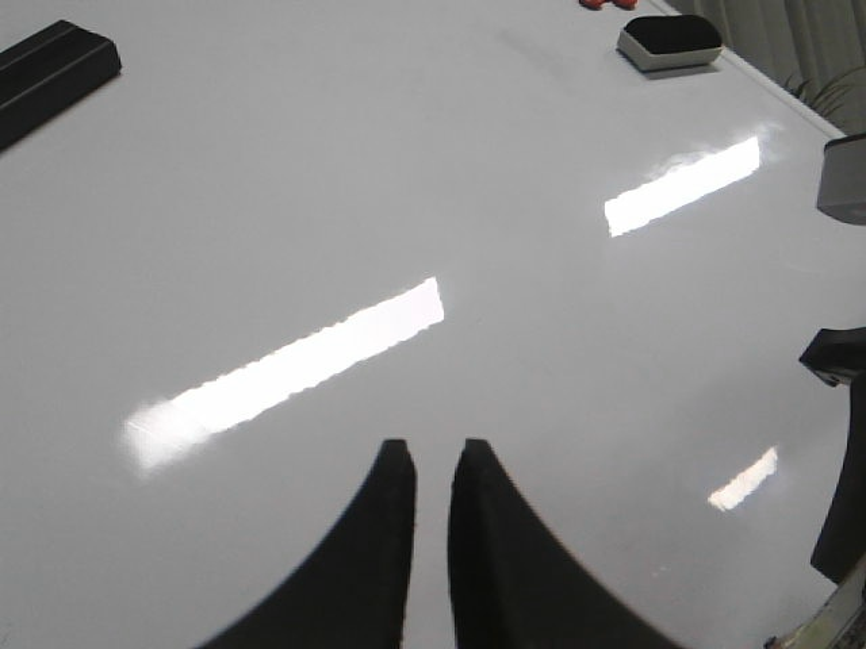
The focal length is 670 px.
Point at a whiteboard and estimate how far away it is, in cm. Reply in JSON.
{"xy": [340, 177], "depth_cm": 49.8}
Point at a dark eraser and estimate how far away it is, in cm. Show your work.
Position in the image: (666, 41)
Opposite edges: (617, 44), (723, 44)
Span in pixels = 723 - 617 = 106 px
Real span ≈ 11.0 cm
Depth = focal length × real span / span in pixels = 670 × 11.0 / 106 = 69.5 cm
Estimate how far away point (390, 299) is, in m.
0.434
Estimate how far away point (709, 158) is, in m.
0.602
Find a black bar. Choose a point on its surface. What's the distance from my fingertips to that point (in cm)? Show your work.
Where the fingertips would meet: at (431, 487), depth ≈ 11.6 cm
Black bar: at (54, 61), depth ≈ 47.8 cm
Forward = object depth - fingertip depth = 47.8 - 11.6 = 36.2 cm
Right of the fingertips ≈ -26.8 cm
Down from the fingertips ≈ -20.1 cm
Straight-line distance = √(forward² + right² + down²) = √(36.2² + (-26.8)² + (-20.1)²) = 49.3 cm
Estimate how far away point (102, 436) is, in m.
0.341
